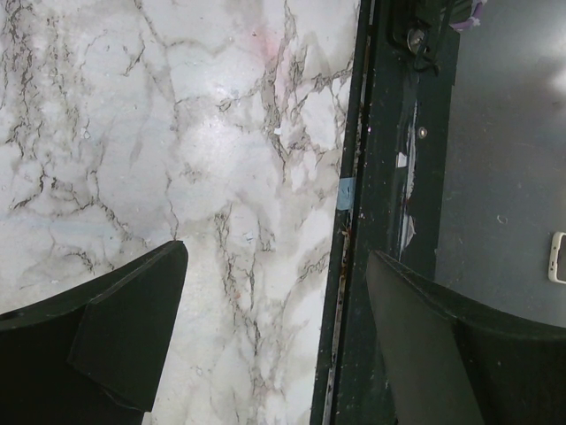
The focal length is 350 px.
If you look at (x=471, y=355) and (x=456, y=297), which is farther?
(x=456, y=297)

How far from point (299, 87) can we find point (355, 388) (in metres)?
0.302

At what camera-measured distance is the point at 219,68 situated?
273 mm

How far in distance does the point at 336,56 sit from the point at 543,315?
0.513 meters

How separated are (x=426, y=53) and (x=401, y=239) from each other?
207 millimetres

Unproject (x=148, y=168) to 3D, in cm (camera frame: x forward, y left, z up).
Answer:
(24.9, 9.9, 3.5)

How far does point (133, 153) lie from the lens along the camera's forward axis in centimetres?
24.4

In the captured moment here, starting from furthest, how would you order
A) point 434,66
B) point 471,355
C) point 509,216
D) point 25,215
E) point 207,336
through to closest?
point 509,216
point 434,66
point 207,336
point 25,215
point 471,355

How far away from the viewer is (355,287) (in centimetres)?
35.0

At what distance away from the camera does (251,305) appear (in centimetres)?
29.2

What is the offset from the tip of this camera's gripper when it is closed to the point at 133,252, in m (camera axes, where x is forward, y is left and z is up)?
(0.096, 0.102, -0.007)

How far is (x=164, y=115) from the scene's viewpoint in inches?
9.97

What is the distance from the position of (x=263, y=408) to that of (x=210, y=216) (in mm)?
175

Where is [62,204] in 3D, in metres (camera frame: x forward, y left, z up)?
(0.223, 0.145, 0.008)

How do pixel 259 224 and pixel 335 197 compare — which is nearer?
pixel 259 224

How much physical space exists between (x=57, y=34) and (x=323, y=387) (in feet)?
1.167

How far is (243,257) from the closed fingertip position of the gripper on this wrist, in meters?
0.142

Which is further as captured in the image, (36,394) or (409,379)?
(409,379)

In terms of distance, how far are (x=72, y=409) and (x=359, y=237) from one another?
0.302 m

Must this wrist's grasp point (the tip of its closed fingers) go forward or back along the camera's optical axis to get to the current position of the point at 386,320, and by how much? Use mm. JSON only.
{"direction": "back", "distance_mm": 33}

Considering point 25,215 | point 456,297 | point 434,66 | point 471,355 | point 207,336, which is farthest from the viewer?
point 434,66

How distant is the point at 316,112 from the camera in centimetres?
32.0

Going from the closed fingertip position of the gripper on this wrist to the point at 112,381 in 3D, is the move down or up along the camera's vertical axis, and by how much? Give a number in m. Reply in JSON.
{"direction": "down", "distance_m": 0.024}

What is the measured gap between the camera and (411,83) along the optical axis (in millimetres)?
379

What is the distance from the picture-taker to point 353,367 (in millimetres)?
352

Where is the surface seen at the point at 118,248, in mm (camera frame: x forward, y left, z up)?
(240, 117, -22)

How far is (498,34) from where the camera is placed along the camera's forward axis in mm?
457
